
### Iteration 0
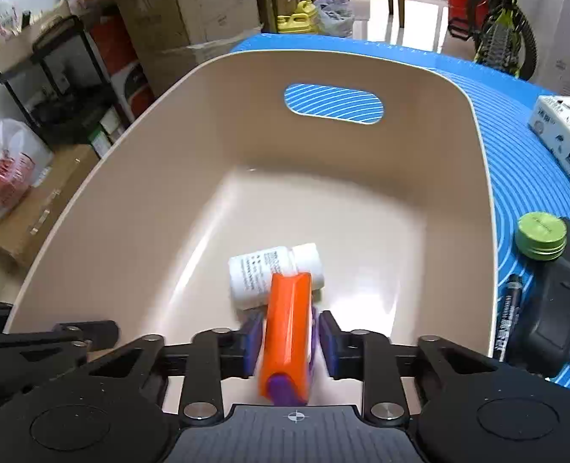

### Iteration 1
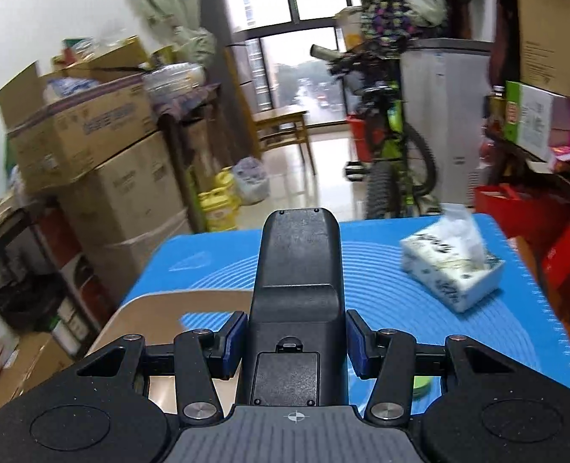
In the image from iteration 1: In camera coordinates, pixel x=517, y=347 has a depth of 29.1cm.
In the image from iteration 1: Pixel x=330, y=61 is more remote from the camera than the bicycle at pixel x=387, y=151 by 23.7cm.
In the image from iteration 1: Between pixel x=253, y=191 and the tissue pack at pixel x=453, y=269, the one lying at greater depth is pixel x=253, y=191.
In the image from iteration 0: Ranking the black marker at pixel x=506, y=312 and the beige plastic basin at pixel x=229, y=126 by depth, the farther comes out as the beige plastic basin.
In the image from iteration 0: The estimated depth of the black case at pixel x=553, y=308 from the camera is 15.8cm.
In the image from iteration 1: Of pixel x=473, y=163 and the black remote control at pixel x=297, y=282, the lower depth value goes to the black remote control at pixel x=297, y=282.
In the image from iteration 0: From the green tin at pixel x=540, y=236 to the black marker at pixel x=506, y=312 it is 7.3cm.
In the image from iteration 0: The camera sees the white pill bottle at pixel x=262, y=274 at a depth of 20.2cm.
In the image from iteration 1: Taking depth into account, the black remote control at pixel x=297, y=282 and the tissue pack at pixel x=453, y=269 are 30.9cm apart.
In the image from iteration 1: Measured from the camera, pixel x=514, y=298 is 35.7cm away.
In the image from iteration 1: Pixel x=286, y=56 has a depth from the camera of 277.0cm.
